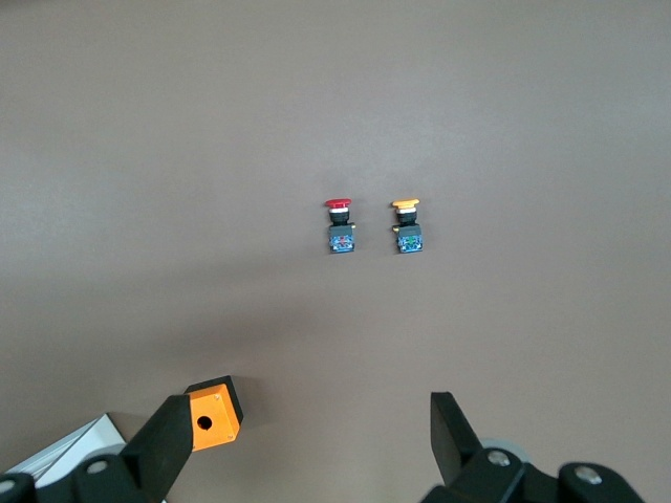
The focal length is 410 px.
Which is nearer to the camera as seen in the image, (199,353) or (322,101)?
(322,101)

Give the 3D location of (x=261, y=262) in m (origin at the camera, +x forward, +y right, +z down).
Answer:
(0.621, -0.117, 0.014)

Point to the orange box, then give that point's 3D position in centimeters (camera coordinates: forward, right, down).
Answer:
(213,415), at (58.7, -18.1, 23.6)

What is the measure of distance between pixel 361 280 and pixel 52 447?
556mm

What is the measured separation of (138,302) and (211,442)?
9.42 inches

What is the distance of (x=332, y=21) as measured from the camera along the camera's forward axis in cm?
57.3

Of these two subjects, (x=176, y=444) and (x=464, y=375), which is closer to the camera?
(x=176, y=444)

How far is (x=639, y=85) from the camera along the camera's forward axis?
1.940ft

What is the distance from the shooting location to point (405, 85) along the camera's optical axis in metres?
0.59

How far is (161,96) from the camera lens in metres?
0.58

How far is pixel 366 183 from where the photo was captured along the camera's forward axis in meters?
0.61

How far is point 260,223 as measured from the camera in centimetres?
61.2

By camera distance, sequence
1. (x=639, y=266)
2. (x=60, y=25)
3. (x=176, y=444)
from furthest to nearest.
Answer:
(x=639, y=266)
(x=60, y=25)
(x=176, y=444)

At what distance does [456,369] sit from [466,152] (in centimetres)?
34.0

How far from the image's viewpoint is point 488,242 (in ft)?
2.04

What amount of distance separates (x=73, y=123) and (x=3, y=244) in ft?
0.71

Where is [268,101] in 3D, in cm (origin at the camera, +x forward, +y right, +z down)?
(58.7, -10.0, -22.1)

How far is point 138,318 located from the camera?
2.066 ft
